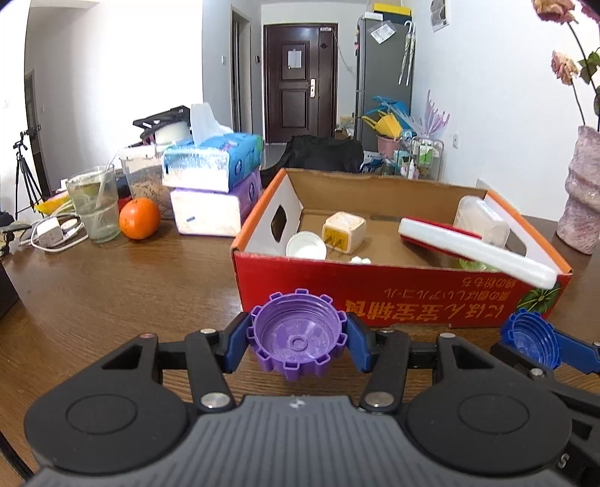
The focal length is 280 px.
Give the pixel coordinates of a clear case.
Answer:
(482, 218)

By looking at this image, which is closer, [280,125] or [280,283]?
[280,283]

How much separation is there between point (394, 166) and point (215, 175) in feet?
6.77

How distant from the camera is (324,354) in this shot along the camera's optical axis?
0.12m

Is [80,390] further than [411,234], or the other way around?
[411,234]

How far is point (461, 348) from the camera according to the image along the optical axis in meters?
0.08

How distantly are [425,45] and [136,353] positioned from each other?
2.73m

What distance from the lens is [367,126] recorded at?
2552 millimetres

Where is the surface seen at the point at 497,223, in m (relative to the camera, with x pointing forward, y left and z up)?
(0.276, -0.241, 0.032)

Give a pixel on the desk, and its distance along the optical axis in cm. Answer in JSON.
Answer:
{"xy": [113, 292], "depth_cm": 26.3}

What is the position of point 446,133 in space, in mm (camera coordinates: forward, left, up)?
(1620, -1017, 800)

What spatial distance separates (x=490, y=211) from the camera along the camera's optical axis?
29.4cm

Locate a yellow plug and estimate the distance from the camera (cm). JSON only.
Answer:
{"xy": [344, 231], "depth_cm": 31.5}

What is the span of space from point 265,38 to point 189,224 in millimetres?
4562

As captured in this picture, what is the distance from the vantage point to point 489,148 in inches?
43.10

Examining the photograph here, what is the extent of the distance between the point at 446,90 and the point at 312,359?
210.3 cm

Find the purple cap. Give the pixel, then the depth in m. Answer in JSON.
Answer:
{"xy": [297, 337], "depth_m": 0.148}

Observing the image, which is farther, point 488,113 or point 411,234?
point 488,113

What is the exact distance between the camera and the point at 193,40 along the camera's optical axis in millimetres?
1869

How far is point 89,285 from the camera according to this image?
0.887 ft

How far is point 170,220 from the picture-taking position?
1.340 ft

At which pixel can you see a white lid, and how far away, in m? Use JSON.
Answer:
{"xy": [306, 245], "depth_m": 0.286}
